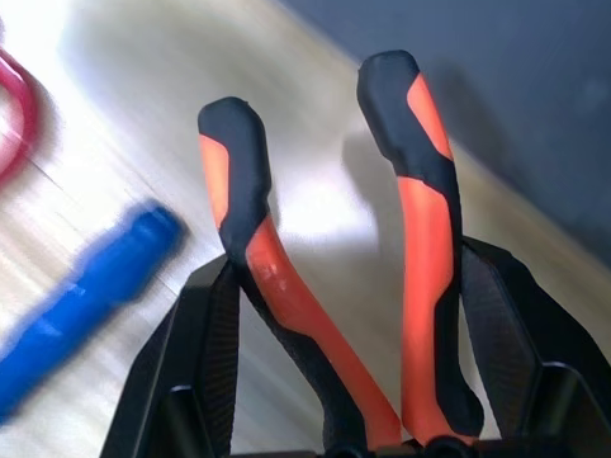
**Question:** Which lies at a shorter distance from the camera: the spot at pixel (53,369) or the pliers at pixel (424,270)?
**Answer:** The pliers at pixel (424,270).

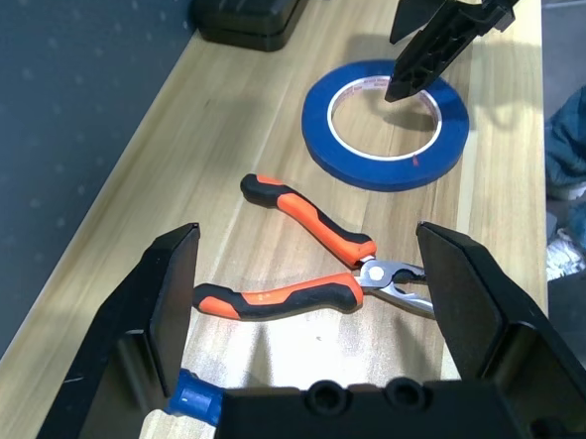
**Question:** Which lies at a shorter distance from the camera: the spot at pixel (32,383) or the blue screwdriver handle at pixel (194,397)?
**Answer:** The blue screwdriver handle at pixel (194,397).

